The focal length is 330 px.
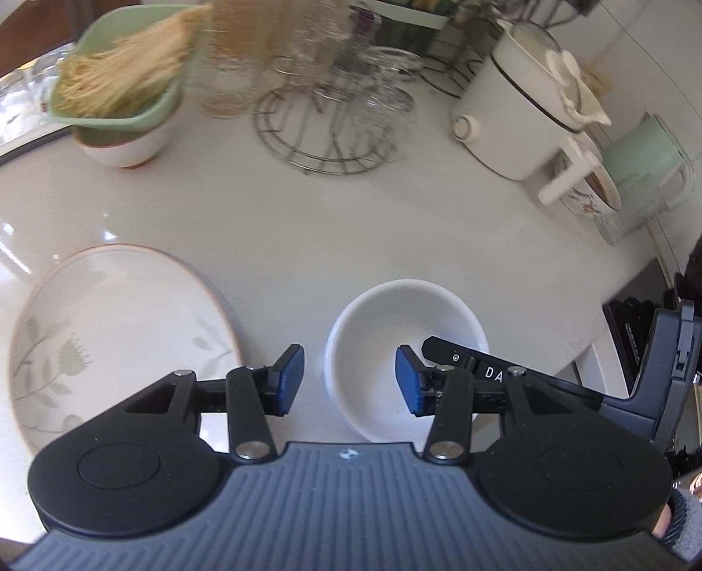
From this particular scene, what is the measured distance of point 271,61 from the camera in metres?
0.299

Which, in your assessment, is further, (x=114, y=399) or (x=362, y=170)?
(x=362, y=170)

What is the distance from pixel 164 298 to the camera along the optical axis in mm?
212

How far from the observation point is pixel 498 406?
0.289 feet

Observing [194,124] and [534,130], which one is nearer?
[194,124]

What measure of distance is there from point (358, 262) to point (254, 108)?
228 mm

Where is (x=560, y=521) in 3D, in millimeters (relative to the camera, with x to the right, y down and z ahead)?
(35, 41, 34)

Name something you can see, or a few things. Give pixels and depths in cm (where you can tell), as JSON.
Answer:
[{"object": "black stove", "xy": [632, 334]}, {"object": "mint jug", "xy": [645, 163]}, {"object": "plain white bowl", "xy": [395, 321], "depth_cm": 24.8}, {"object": "white kettle pot", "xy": [522, 114], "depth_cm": 34.1}]

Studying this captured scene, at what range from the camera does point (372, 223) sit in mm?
330

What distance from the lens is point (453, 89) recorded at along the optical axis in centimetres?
51.5

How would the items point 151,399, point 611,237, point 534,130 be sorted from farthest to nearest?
1. point 611,237
2. point 534,130
3. point 151,399

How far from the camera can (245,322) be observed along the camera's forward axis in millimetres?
254

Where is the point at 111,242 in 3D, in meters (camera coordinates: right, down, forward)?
(-0.217, -0.031, 0.240)

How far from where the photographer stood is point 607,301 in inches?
16.62

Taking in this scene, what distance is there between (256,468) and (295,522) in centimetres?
1.5

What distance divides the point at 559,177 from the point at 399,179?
9.44 inches

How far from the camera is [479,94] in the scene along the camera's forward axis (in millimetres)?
381

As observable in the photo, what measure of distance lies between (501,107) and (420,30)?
174 millimetres
